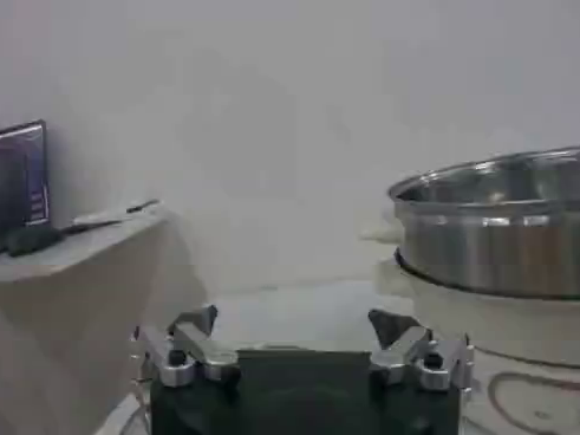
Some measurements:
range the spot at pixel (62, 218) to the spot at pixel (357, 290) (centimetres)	69.9
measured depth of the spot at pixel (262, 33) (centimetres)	74.0
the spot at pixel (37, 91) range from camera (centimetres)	85.0
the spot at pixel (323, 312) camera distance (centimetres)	68.3
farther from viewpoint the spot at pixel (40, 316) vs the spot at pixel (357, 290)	spot at pixel (40, 316)
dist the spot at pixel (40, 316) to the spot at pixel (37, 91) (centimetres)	55.3
